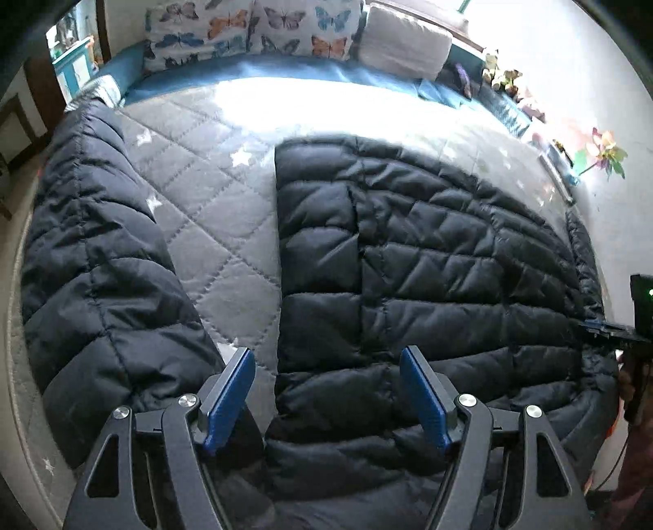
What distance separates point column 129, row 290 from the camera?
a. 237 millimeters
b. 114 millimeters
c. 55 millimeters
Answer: b.
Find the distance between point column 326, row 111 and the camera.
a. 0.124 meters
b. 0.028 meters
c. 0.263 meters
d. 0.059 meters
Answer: c.
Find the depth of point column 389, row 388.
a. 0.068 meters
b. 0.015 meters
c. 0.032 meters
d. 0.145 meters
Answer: d.
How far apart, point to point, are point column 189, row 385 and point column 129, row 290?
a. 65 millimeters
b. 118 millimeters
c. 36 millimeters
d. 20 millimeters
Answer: a.
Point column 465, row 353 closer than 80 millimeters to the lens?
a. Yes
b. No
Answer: b.
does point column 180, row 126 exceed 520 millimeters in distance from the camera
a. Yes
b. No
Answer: b.
